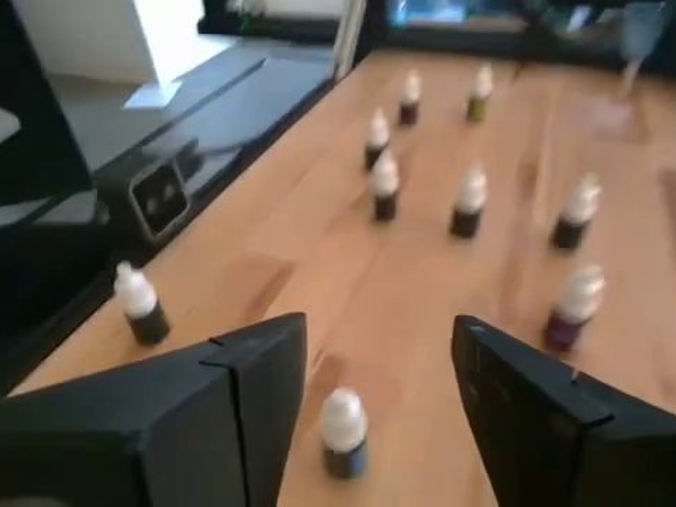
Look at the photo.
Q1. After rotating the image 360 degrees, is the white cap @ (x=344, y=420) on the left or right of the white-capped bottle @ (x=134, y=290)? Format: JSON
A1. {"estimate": "right"}

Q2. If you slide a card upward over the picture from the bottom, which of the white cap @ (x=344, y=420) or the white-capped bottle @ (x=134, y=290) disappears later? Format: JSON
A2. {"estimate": "the white-capped bottle"}

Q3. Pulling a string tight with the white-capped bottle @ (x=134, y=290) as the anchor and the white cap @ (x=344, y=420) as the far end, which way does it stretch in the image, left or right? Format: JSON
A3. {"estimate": "right"}

